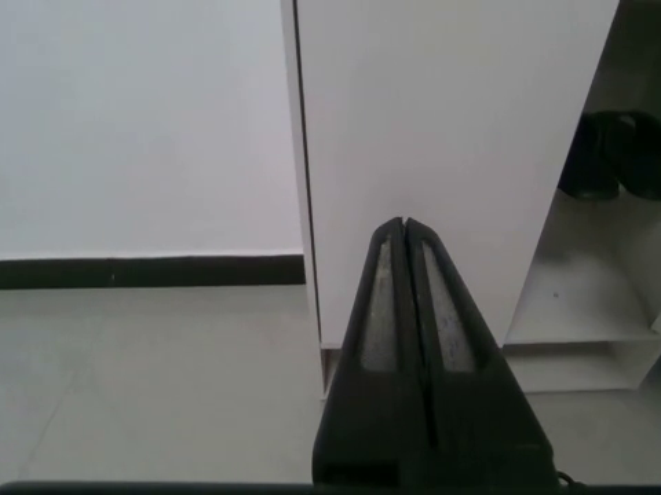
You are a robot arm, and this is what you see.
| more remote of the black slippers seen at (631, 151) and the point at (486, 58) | the black slippers seen at (631, 151) |
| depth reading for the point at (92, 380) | 767 mm |
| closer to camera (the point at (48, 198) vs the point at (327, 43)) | the point at (327, 43) |
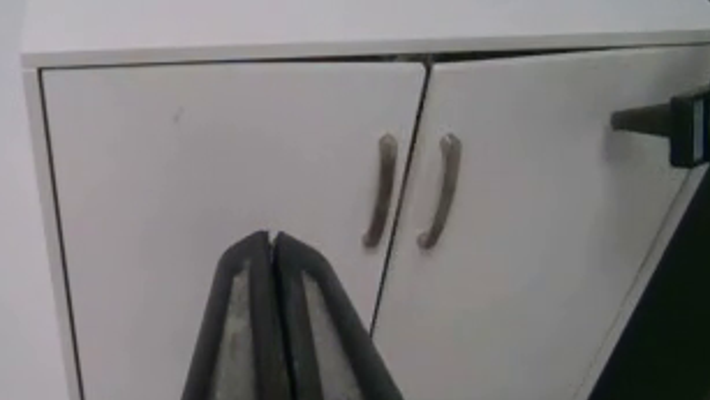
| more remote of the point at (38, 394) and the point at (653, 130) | the point at (38, 394) |
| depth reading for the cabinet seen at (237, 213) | 534 mm |
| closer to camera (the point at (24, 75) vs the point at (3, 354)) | the point at (24, 75) |
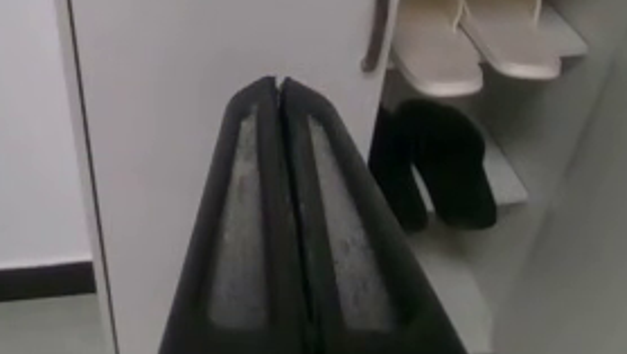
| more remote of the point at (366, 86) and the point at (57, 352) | the point at (57, 352) |
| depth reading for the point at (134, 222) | 657 mm |
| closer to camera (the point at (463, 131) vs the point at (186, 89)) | the point at (186, 89) |
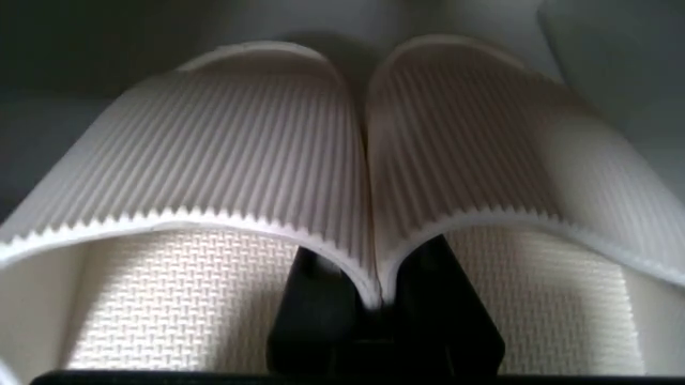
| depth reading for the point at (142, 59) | 248 mm |
